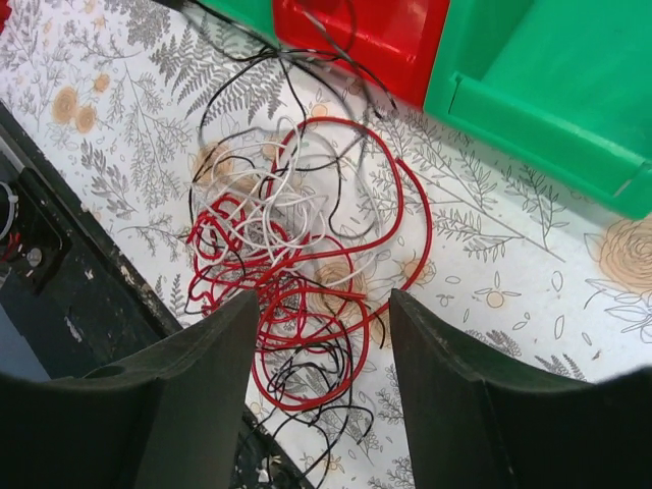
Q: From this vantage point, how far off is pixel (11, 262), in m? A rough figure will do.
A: 0.42 meters.
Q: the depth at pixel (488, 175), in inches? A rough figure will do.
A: 9 inches.
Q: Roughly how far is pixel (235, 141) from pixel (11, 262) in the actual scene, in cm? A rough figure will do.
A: 30 centimeters.
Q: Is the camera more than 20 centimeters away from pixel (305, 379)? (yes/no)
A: Yes.
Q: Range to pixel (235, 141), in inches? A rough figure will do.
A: 12 inches.
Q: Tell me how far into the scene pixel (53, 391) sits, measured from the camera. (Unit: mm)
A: 42 millimeters.
